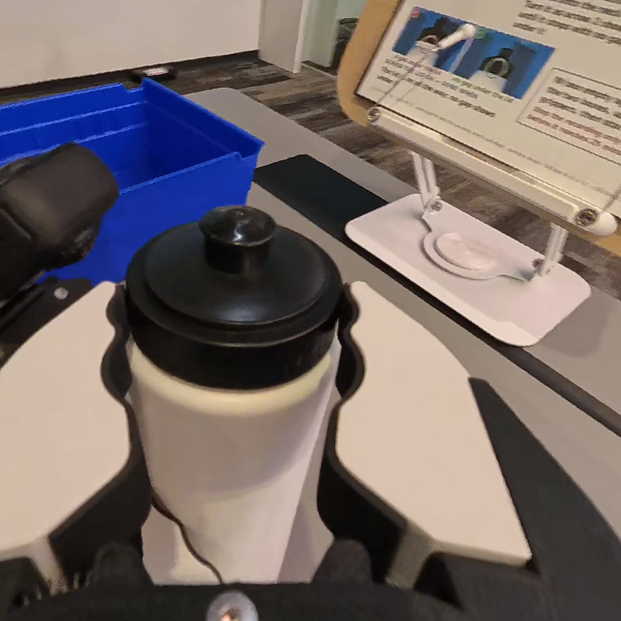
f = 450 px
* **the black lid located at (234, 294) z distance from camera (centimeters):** 11.7
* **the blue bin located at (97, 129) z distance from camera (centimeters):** 49.2
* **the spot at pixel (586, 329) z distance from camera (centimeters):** 48.1
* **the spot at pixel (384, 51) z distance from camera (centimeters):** 42.4
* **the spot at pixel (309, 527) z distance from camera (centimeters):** 28.6
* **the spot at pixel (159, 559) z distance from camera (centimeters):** 15.5
